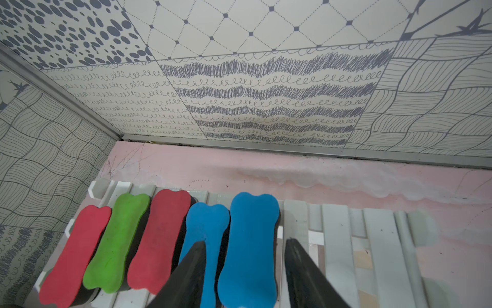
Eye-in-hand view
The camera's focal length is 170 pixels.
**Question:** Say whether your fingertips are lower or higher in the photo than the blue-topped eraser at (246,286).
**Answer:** Higher

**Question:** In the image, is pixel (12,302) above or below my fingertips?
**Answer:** Below

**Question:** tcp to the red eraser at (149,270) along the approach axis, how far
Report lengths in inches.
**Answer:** 0.6 in

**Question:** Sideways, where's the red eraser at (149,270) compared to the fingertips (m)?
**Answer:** Left by 0.071 m

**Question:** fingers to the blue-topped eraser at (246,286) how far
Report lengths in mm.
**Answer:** 36 mm

